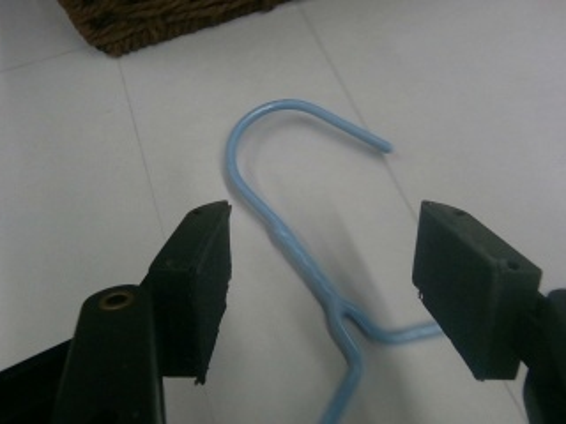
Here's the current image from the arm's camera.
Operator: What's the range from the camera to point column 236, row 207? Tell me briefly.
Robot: Roughly 15.0 cm.
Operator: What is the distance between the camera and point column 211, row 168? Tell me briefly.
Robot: Its depth is about 15.7 cm.
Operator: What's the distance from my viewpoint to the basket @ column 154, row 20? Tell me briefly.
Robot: I'd say 17.2 cm.
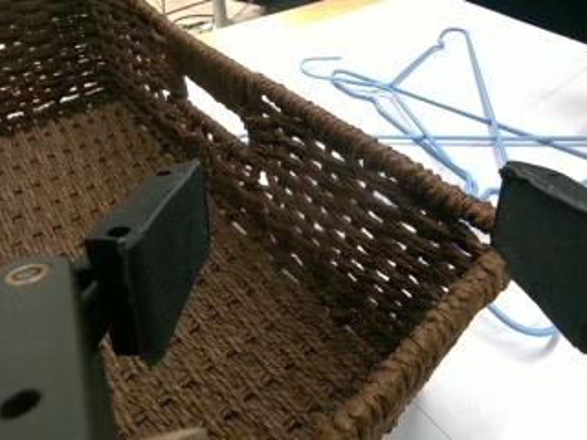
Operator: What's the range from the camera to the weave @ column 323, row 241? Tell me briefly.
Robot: Roughly 20.4 cm.
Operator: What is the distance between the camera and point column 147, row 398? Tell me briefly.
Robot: Its depth is about 19.9 cm.
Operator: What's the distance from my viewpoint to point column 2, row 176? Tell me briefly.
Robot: I'd say 31.1 cm.
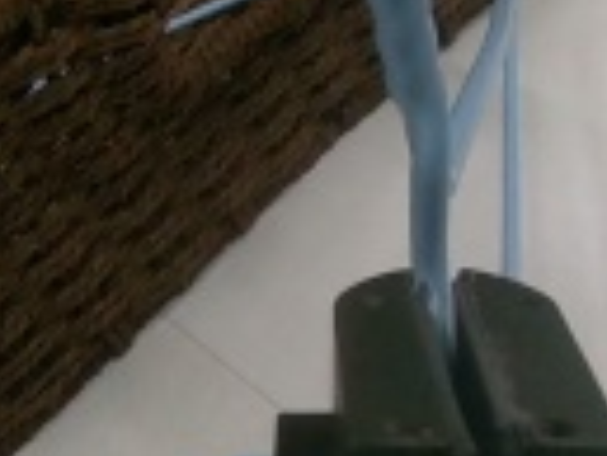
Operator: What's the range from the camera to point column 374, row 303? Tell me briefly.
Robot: Roughly 9.4 cm.
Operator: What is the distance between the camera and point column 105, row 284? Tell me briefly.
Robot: Its depth is about 30.2 cm.
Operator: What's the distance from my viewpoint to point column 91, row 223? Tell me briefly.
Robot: I'd say 29.3 cm.
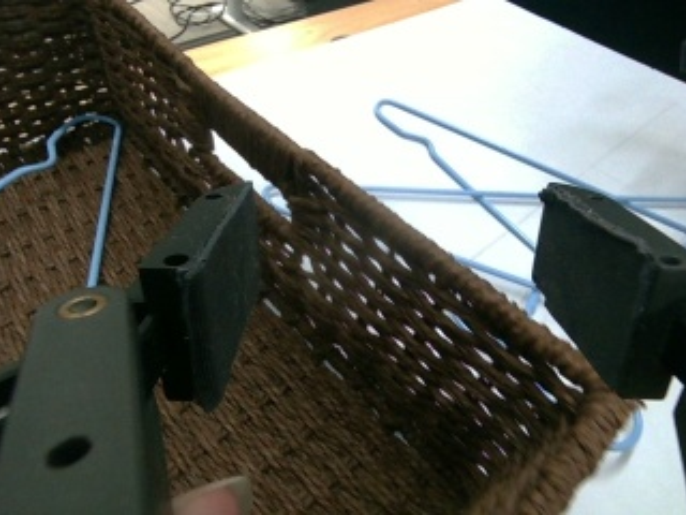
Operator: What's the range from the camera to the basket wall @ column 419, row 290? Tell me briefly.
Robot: Roughly 17.3 cm.
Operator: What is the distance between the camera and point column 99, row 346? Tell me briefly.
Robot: Its depth is about 6.6 cm.
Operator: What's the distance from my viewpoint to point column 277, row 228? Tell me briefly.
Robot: I'd say 23.9 cm.
